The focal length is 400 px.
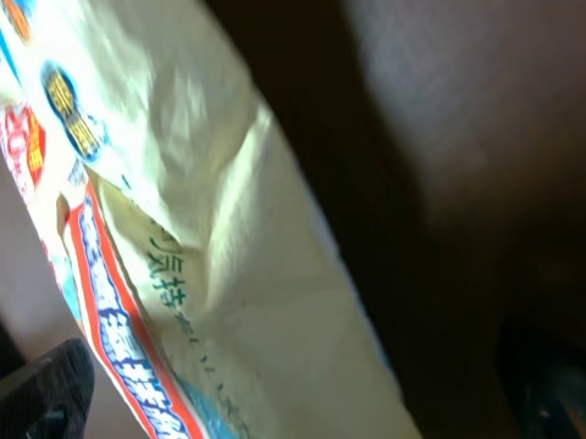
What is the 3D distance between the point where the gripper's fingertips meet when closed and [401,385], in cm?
5.1

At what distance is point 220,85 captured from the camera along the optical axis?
79 mm

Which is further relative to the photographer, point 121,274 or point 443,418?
point 443,418

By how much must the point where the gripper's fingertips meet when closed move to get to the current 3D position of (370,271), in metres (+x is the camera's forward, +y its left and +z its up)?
(0.021, -0.025, 0.019)

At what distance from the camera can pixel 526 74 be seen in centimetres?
8.1

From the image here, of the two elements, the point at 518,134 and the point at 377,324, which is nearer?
the point at 518,134

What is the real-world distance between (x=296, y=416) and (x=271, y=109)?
79 mm

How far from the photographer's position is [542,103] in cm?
8.1

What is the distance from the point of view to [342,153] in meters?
0.107

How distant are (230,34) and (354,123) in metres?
0.044

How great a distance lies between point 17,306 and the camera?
0.261 metres

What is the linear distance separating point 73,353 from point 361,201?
7.8cm

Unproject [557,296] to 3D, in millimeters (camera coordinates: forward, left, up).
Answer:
(94, -62, -18)

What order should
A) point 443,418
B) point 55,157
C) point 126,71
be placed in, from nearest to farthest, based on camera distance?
point 126,71, point 55,157, point 443,418

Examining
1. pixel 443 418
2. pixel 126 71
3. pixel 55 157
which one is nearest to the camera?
pixel 126 71

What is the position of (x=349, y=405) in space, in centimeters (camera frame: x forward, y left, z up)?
(9.2, -1.3, -4.3)

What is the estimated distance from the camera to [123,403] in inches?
8.97

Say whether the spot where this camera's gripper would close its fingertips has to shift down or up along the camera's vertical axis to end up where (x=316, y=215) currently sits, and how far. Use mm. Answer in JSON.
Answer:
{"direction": "up", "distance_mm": 35}

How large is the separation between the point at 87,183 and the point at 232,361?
0.168ft

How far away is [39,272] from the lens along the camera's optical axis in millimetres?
225

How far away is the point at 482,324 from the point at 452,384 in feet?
0.077

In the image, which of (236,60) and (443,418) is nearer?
(236,60)

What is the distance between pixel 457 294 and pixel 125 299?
83 millimetres

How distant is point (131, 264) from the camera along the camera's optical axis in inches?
3.28

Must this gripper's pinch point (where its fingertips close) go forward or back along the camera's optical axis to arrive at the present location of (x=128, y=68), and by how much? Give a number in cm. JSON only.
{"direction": "back", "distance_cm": 2.2}

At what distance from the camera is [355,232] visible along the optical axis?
11.3 cm

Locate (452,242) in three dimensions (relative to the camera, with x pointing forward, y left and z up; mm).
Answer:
(101, -40, -6)
